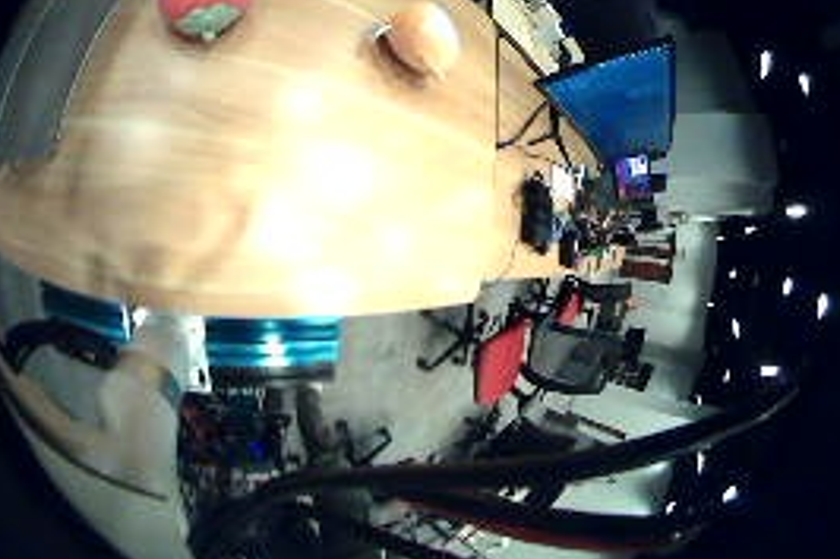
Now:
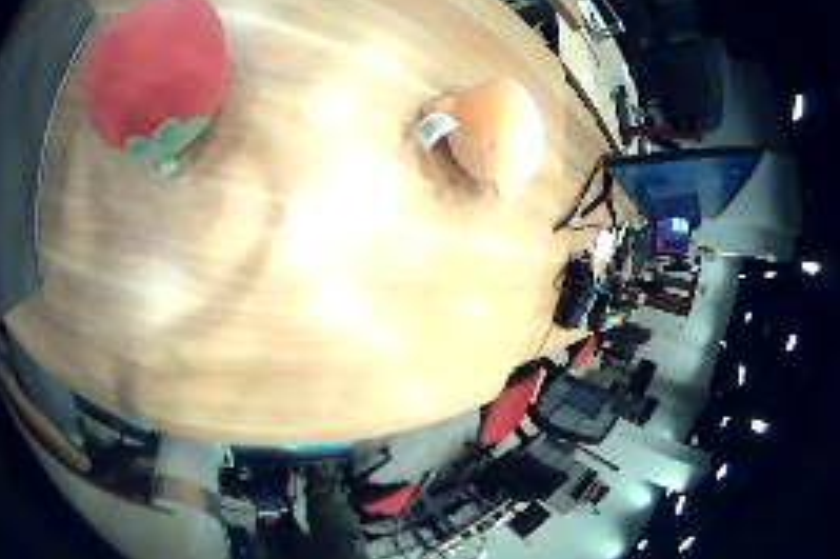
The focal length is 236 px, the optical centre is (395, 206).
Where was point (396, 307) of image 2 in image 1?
[362, 160]
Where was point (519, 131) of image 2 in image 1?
[431, 22]
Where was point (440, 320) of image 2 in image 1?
[401, 182]
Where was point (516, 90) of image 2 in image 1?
[432, 8]
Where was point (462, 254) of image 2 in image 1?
[412, 129]
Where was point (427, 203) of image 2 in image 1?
[380, 86]
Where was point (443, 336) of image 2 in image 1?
[406, 199]
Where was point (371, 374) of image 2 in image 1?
[344, 223]
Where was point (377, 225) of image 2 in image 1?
[343, 94]
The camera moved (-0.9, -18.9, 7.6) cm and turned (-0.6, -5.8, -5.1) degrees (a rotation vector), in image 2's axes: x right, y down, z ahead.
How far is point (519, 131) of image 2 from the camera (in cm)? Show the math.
Same point in image 1: (431, 22)
Lens distortion: too large to triangulate
Depth by eye ≈ 19.0 cm
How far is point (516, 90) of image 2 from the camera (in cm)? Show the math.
Same point in image 1: (432, 8)
Lens distortion: too large to triangulate
Depth by eye ≈ 19.4 cm
